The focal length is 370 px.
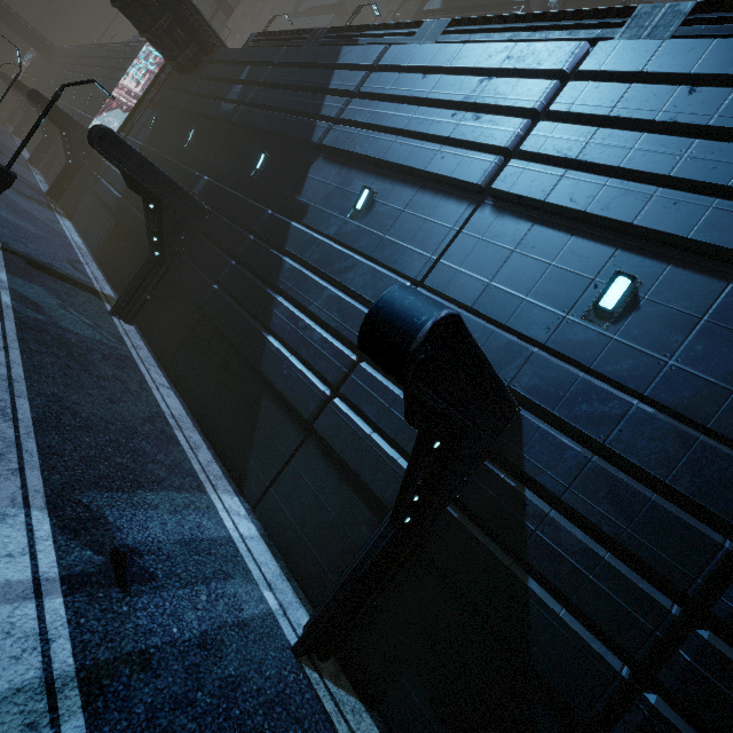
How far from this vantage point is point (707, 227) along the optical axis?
5.24m

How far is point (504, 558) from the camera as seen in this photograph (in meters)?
5.17

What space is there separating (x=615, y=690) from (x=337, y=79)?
15.2 m

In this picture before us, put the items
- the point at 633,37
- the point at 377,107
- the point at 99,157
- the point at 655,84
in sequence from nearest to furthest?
the point at 655,84, the point at 633,37, the point at 377,107, the point at 99,157

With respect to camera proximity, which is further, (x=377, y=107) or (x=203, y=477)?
(x=377, y=107)

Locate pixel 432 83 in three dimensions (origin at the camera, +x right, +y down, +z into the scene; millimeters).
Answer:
(1662, -7154, 9250)

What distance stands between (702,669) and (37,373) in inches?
436

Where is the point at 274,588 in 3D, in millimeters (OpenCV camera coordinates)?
(-1599, 3843, 6355)

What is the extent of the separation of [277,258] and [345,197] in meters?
2.44

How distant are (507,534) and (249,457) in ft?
18.7

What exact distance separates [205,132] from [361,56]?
8297 mm

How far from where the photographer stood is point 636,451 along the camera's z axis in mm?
4801

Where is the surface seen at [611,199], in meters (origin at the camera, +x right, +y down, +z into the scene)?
(4.04, -2.75, 6.05)

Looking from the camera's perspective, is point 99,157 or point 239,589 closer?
point 239,589

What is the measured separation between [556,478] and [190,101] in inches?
862

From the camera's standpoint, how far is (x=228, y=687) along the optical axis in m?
4.43

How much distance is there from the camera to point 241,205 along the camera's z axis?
11.9 m

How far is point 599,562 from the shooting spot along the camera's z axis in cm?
462

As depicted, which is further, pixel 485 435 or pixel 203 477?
pixel 203 477

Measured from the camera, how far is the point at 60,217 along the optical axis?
20.5 metres

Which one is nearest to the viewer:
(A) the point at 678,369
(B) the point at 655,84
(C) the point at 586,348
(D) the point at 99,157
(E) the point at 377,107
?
(A) the point at 678,369

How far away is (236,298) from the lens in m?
10.4

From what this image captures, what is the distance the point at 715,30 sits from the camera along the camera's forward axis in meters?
6.58
